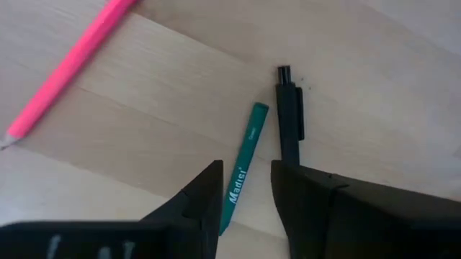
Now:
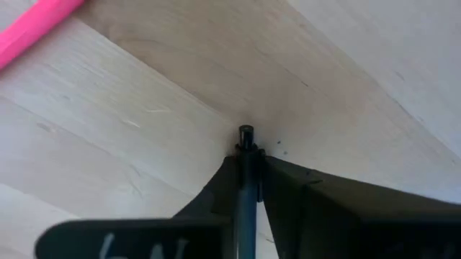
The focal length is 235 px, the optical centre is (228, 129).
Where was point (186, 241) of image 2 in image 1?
on the gripper
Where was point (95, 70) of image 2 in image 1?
[149, 50]
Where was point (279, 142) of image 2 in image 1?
[302, 78]
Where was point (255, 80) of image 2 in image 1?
[273, 29]
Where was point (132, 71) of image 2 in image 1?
[177, 44]
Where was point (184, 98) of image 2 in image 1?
[220, 58]
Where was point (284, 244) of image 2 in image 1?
on the gripper
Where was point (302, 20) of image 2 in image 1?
out of view
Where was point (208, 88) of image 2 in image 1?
[238, 44]
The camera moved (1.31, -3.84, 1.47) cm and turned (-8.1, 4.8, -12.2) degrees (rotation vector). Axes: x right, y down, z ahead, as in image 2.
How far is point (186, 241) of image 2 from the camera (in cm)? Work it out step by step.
In image 1: it moves with the camera, so can't triangulate
Depth by eye ≈ 3.5 cm
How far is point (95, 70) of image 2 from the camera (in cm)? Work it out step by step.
In image 1: (149, 50)
Lens distortion: small
With the camera's turn undone = (149, 50) rotated by (8.1, -4.8, 12.2) degrees = (145, -11)
Parallax in y = -11 - 70 = -81 px
Pixels from centre = -11 - 129 = -140 px
Depth = (focal length * move down - pixels from centre * move ahead) / parallax = (235 * (-3.84) - (-140) * 1.47) / (-81) = (-902.4 - (-205.8)) / (-81) = -696.6 / (-81) = 8.6 cm
